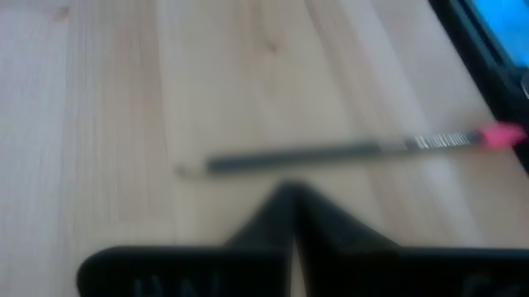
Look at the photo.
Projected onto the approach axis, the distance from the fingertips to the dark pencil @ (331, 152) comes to 3.1 centimeters.
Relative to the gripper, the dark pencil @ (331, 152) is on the right.
